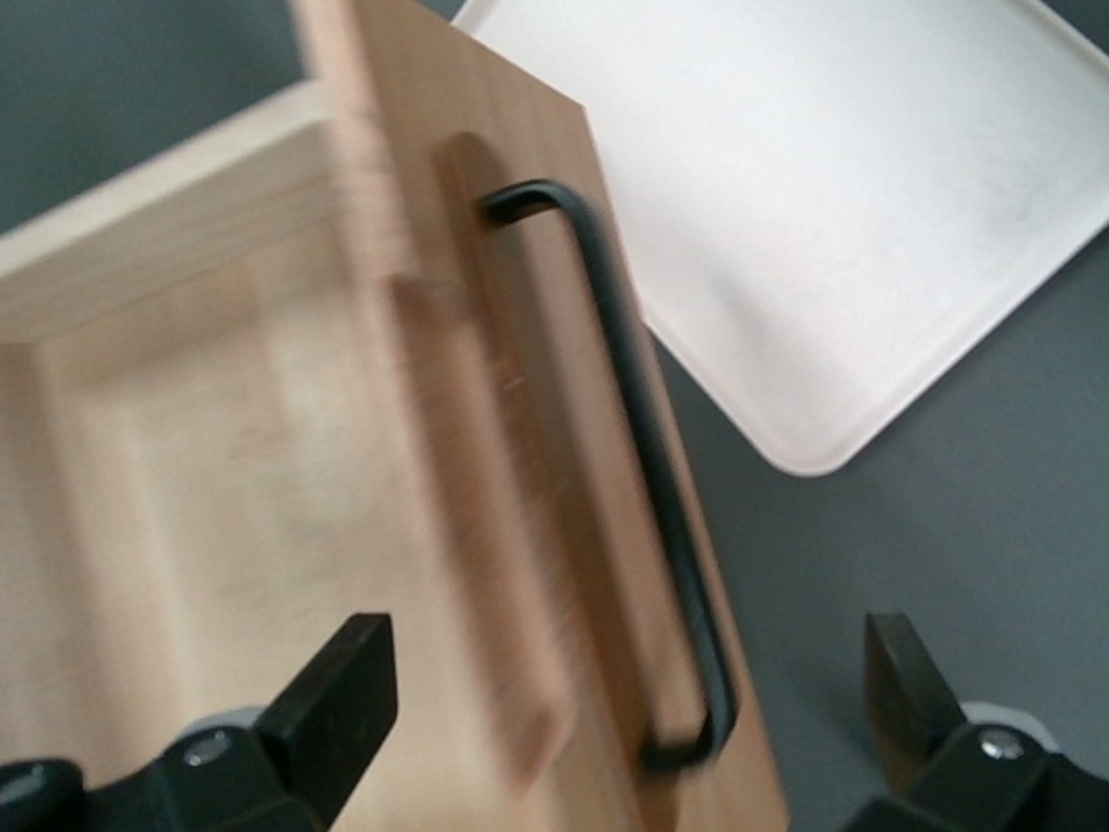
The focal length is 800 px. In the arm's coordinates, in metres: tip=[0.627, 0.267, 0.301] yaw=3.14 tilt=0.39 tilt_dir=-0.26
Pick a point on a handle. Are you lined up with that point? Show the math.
Handle: at (652, 474)
Going straight down, the gripper lands at: (866, 427)
Error right in the image ≈ -0.016 m
Error up in the image ≈ 0.019 m, after correcting for the viewing angle (in raw pixels, the point is below the landing spot)
Image right, in the arm's axes = (cos(yaw), sin(yaw)) = (cos(3.14), sin(3.14)) = (-1.000, 0.002)
Image up, in the arm's axes = (-sin(yaw), cos(yaw)) = (-0.002, -1.000)
Move = error right * image right + error up * image up = -0.016 * (-1.000, 0.002) + 0.019 * (-0.002, -1.000) = (0.016, -0.019) m
New position = tip + move = (0.627, 0.267) + (0.016, -0.019) = (0.643, 0.248) m
Distance to move = sqrt(0.016^2 + (-0.019)^2) = 0.025 m
Lined up (within 0.02 m)? 0.025 >= 0.02, so no
